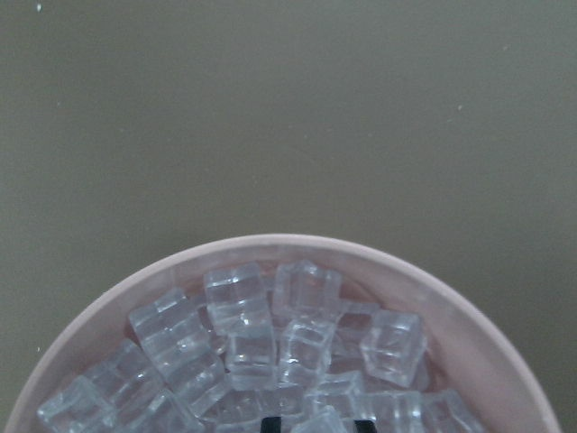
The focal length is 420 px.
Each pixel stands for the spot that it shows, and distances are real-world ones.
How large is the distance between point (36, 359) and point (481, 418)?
23.4cm

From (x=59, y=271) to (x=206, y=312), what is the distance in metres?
0.123

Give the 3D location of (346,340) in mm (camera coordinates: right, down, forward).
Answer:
(24, 50, 171)

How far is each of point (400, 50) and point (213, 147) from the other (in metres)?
0.119

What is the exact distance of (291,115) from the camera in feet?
0.781

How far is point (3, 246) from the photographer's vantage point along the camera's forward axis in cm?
24.4

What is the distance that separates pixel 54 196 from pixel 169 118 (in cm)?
8.1

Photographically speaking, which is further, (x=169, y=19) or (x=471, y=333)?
(x=169, y=19)

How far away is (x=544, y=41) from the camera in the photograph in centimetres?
23.2

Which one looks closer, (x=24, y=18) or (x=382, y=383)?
(x=382, y=383)

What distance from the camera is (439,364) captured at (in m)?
0.176

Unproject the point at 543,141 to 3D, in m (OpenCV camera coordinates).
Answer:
(0.140, -0.043, 0.230)

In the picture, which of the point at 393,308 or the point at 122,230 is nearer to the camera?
the point at 393,308

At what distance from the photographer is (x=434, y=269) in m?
0.231

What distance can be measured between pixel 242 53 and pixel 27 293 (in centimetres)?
18.6

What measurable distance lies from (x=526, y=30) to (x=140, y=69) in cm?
22.0

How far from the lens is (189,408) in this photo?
0.164 meters

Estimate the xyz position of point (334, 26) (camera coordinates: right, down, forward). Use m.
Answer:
(0.026, -0.110, 0.239)

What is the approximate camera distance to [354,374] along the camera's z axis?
16.8 cm

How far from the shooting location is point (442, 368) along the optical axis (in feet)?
0.577

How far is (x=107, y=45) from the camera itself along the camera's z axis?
0.246 meters
